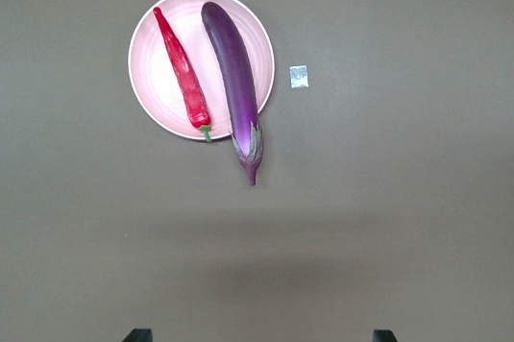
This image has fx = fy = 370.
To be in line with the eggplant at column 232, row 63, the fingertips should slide 0.060m to the left.
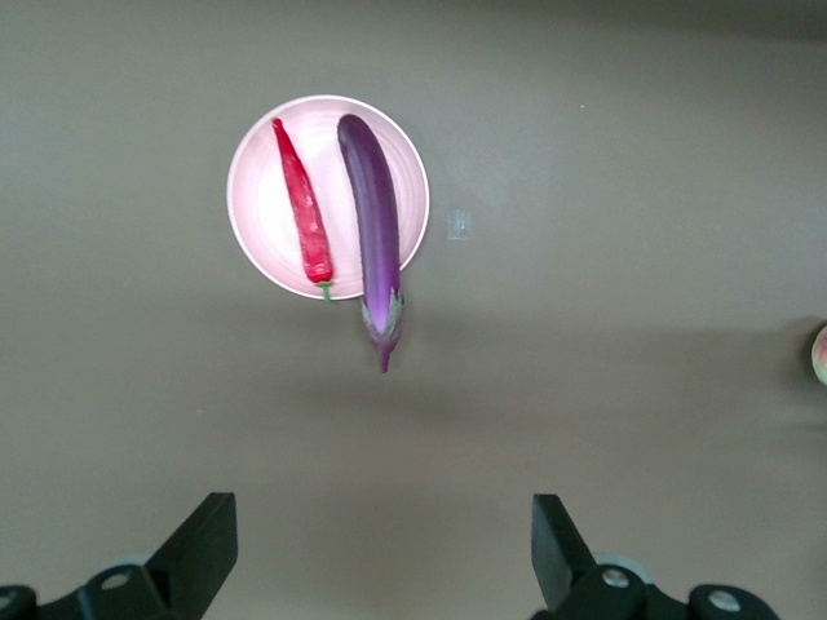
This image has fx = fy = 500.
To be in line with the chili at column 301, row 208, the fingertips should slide 0.104m to the left.
